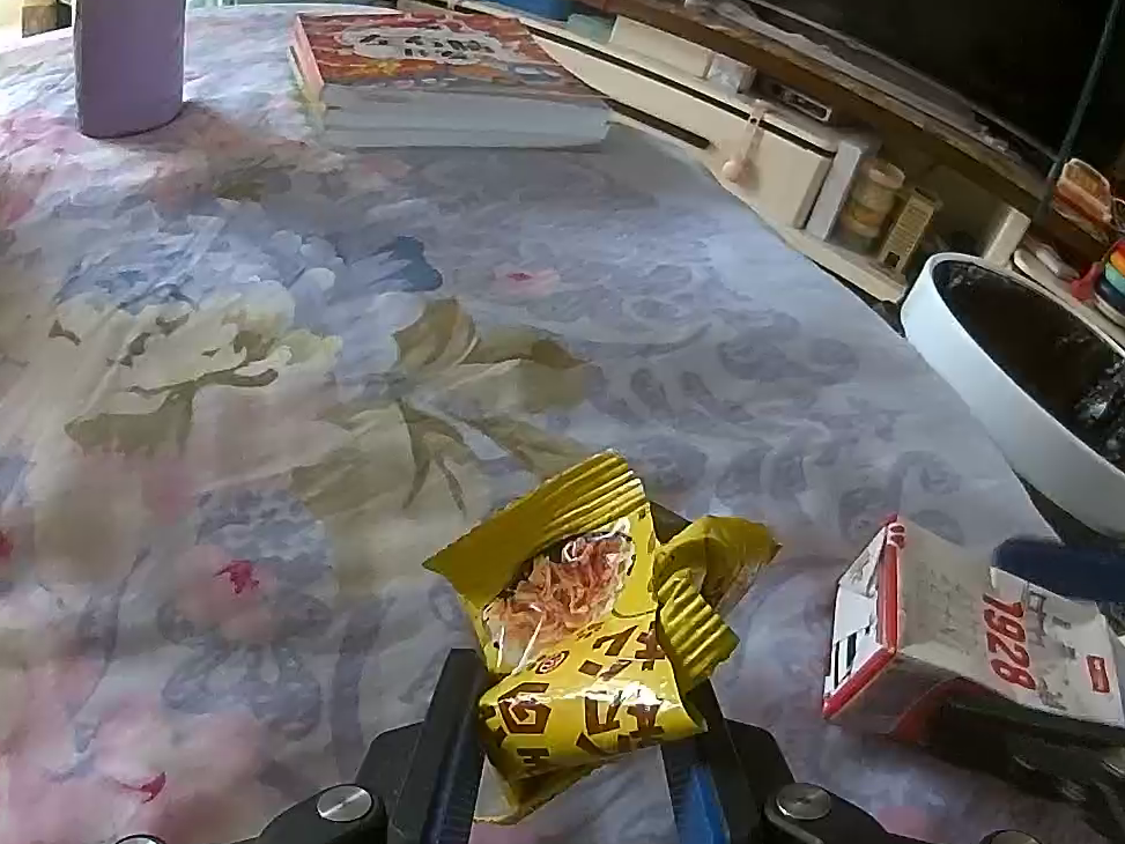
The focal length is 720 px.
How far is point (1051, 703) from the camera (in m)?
0.137
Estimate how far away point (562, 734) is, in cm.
9.1
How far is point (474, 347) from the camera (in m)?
0.209
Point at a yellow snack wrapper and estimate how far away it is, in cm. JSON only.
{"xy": [598, 622], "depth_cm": 10.1}
